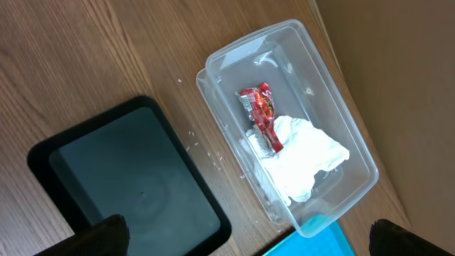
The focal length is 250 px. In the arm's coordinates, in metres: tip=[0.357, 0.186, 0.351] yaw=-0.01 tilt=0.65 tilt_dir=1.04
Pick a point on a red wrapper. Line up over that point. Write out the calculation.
Red wrapper: pixel (255, 96)
Where the gripper would land: (174, 178)
Gap right in the picture ≈ 0.138 m
Gap up in the picture ≈ 0.149 m
Picture right, in the arm's axes = (cos(yaw), sin(yaw)) = (cos(-0.01), sin(-0.01)) = (1.000, -0.010)
Picture up, in the arm's axes = (-sin(yaw), cos(yaw)) = (0.010, 1.000)
Move = gap right × picture right + gap up × picture up = 0.138 × (1.000, -0.010) + 0.149 × (0.010, 1.000) = (0.139, 0.148) m
Target = tip + move = (0.357, 0.186) + (0.139, 0.148) = (0.496, 0.334) m
Length of the move = √(0.139² + 0.148²) = 0.203 m
Lined up before moving (within 0.02 m)? 0.203 ≥ 0.02, so no
